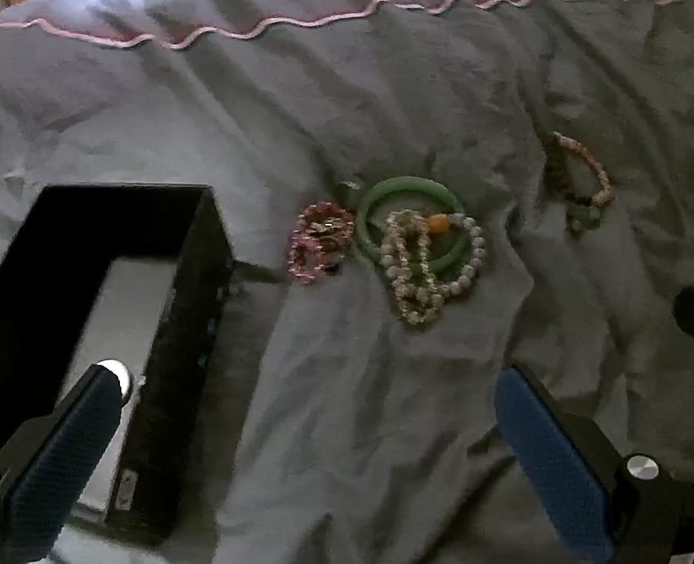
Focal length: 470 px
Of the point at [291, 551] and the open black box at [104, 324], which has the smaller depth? The point at [291, 551].
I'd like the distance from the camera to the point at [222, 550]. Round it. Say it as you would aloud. Nineteen centimetres.
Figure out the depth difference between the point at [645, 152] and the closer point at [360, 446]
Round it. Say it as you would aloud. Ten centimetres.
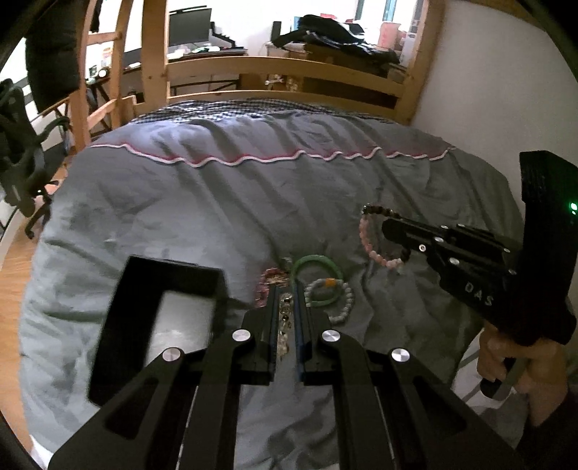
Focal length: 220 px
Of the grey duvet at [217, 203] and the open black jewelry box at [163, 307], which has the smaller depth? The open black jewelry box.
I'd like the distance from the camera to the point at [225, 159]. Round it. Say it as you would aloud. Forty centimetres.
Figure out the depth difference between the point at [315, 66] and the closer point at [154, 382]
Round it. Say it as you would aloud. Sixty centimetres.
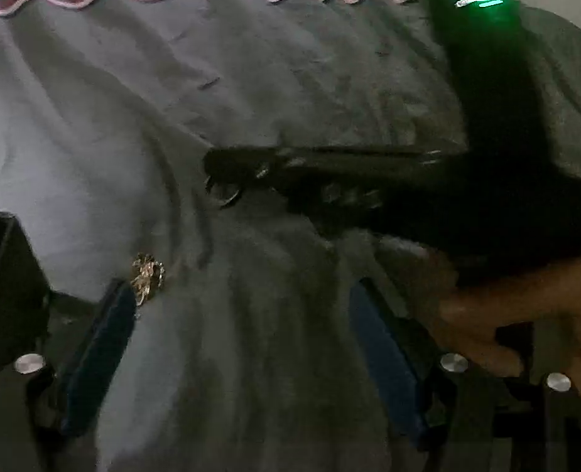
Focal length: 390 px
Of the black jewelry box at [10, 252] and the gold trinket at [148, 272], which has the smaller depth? The black jewelry box.
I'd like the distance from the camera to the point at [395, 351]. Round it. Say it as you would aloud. Nine centimetres.
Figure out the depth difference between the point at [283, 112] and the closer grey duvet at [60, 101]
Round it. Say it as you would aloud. Six centimetres.
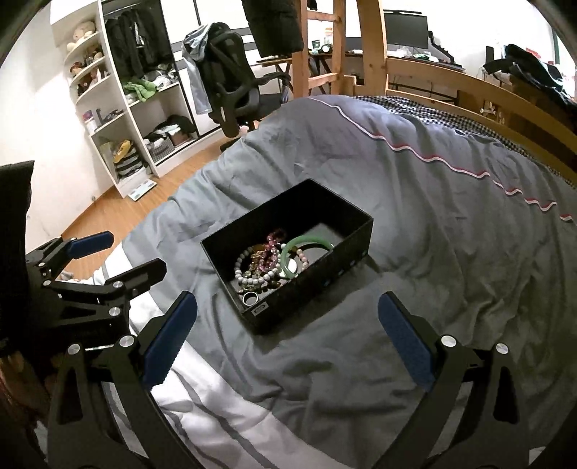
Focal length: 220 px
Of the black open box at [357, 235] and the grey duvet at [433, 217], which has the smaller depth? The black open box.
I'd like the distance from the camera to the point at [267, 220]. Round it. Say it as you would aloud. Thirty centimetres.
